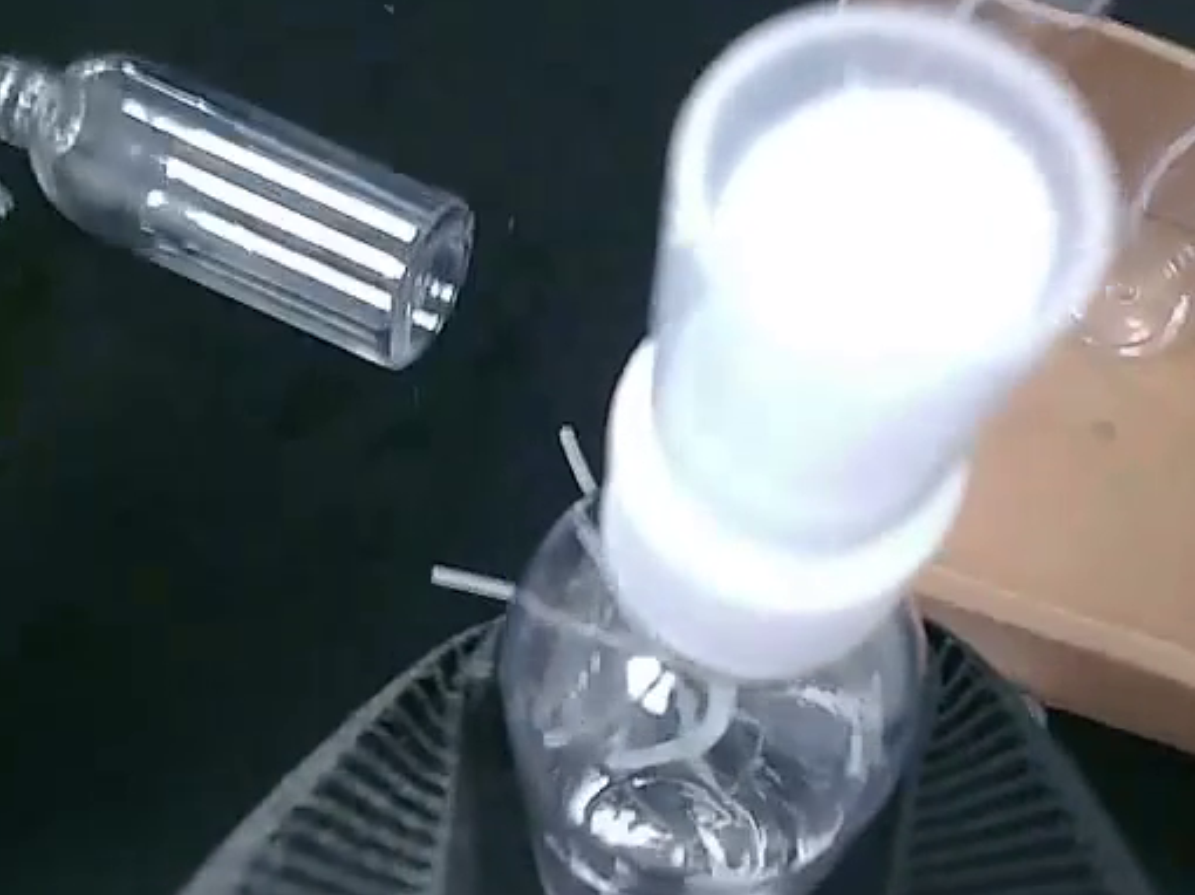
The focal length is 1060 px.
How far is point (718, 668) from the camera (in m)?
0.090
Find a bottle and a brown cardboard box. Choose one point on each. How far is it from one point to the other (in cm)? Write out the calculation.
Bottle: pixel (249, 205), depth ≈ 23.9 cm
Brown cardboard box: pixel (1191, 554), depth ≈ 26.2 cm
Gap across the image ≈ 23.6 cm
Depth gap = 26.2 - 23.9 = 2.3 cm
Distance = sqrt(gap across the image^2 + depth gap^2) = sqrt(23.6^2 + 2.3^2) = 23.7 cm
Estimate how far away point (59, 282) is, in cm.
24.5
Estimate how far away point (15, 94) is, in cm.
25.0
